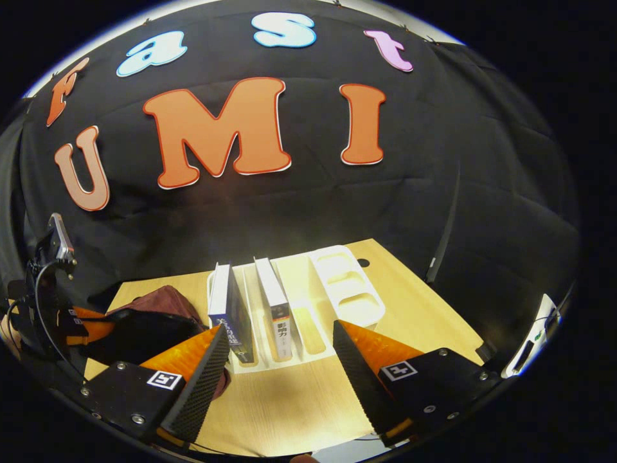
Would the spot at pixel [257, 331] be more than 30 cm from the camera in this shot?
yes

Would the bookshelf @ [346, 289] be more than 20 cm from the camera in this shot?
yes

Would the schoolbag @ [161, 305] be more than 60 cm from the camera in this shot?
no

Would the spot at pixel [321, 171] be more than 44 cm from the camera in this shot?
yes

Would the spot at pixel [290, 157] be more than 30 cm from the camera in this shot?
yes

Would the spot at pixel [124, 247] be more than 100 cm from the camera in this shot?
no

